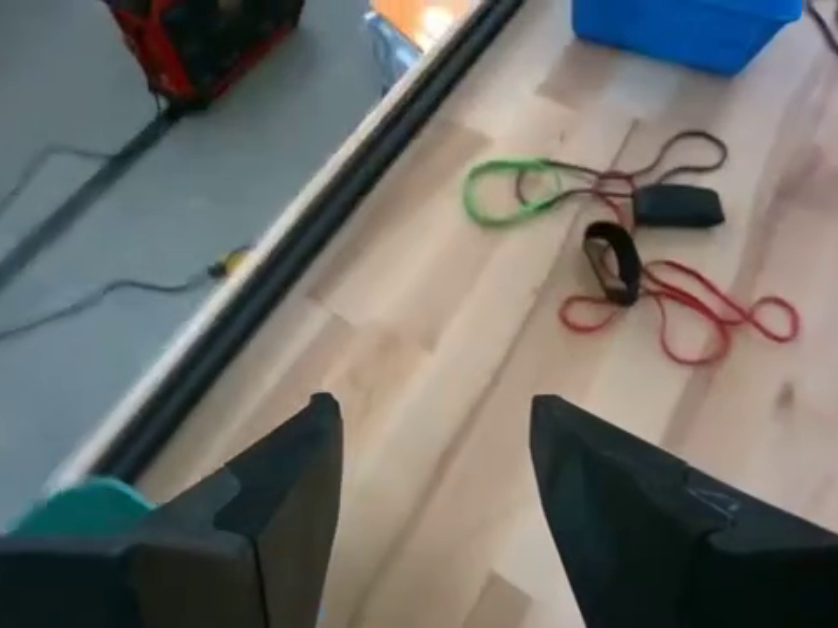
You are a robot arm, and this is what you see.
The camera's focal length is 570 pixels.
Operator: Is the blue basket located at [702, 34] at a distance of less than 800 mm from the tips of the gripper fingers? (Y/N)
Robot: Y.
